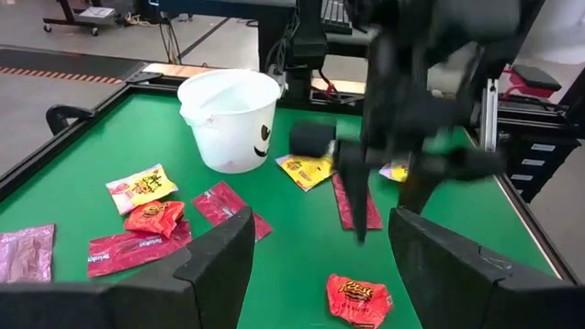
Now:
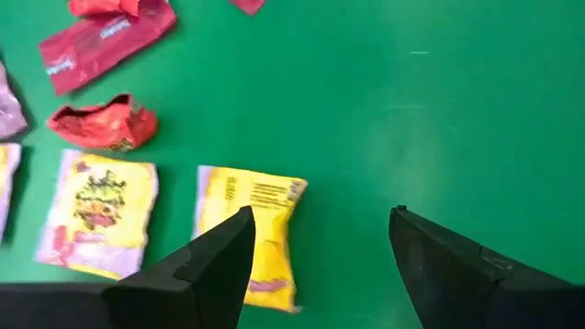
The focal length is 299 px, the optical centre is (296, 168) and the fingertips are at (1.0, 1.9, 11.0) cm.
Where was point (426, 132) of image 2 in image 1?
out of view
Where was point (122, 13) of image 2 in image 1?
[160, 234]
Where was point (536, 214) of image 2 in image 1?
out of view
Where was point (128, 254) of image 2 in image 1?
out of view
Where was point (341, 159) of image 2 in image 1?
out of view
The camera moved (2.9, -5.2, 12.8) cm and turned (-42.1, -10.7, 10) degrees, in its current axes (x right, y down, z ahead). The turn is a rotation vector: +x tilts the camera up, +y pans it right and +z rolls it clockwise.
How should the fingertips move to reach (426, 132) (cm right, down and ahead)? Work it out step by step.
Match in image 1: out of view, so can't triangulate
Depth ~ 18.1 cm
Right of the camera = (x - centre x) * depth / focal length = (426 - 296) * 18.1 / 299 = 7.9 cm
Down from the camera = (y - centre y) * depth / focal length = (132 - 168) * 18.1 / 299 = -2.2 cm
Offset = (right, down, depth) - fingertips = (7.9, -2.2, 18.1) - (1.0, 1.9, 11.0) = (6.9, -4.1, 7.1) cm
Between the fingers? no
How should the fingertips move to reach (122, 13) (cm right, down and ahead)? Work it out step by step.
Match in image 1: (160, 234)
Lens distortion: small
Corrected for the turn = (160, 234) rotated by (42.1, 10.7, -10) degrees = (209, 22)
Shift in x = 209 - 122 = 87 px
Pixels from centre = 209 - 296 = -87 px
Depth = (focal length * move right - pixels from centre * move ahead) / shift = (299 * 2.9 - (-87) * 12.8) / 87 = (867.1 - (-1113.6)) / 87 = 1980.7 / 87 = 22.8 cm
Right of the camera ~ -13.5 cm
Down from the camera ~ -12.0 cm
Offset = (right, down, depth) - fingertips = (-13.5, -12.0, 22.8) - (1.0, 1.9, 11.0) = (-14.5, -13.9, 11.8) cm
Between the fingers? no
